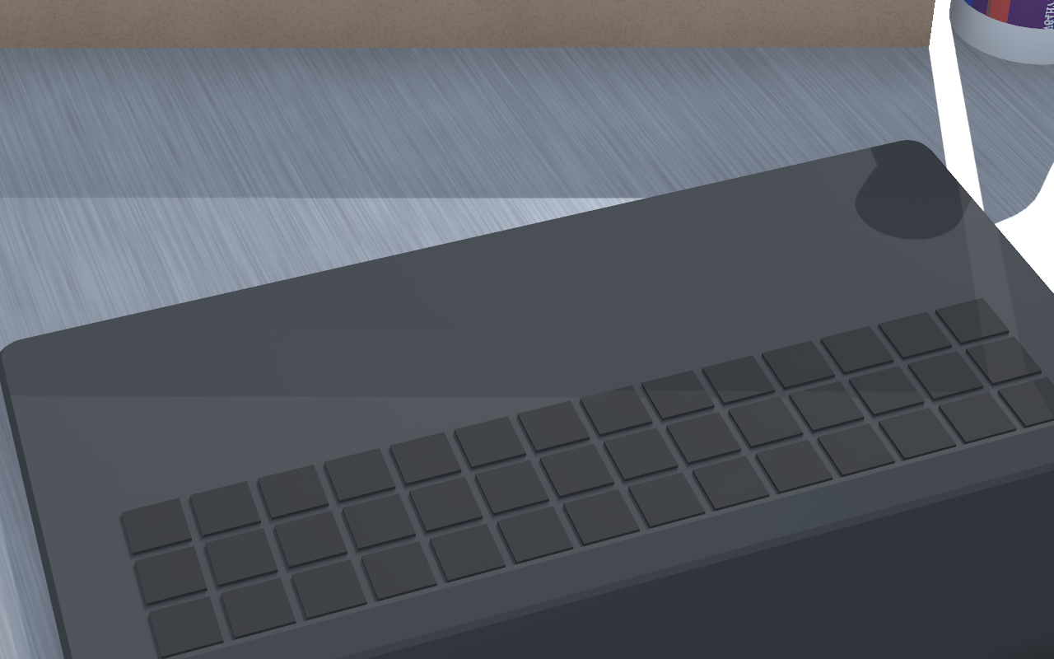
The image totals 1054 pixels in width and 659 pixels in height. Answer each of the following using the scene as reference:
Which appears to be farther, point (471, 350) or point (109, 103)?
point (109, 103)

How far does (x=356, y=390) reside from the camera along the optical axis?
597 millimetres

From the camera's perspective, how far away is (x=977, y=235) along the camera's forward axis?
647 mm

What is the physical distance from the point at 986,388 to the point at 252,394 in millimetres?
212

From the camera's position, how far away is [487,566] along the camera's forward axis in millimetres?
542

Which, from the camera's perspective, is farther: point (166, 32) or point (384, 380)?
point (166, 32)

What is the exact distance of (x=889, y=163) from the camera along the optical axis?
67.7 cm

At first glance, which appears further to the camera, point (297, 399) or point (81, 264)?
point (81, 264)

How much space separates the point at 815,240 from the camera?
0.646 meters

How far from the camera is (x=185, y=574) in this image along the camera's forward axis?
542 mm

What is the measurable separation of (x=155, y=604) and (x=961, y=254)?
0.891 feet

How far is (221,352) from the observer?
24.02 inches

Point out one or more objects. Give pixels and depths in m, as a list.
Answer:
- laptop (573, 441): 0.578 m

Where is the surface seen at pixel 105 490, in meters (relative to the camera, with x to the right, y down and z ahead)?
(-0.116, 0.044, 0.567)

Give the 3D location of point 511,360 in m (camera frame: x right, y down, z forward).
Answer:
(-0.004, 0.009, 0.606)

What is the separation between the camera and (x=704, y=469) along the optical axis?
0.568m

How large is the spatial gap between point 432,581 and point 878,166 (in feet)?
0.752

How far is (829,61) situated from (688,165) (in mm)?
83
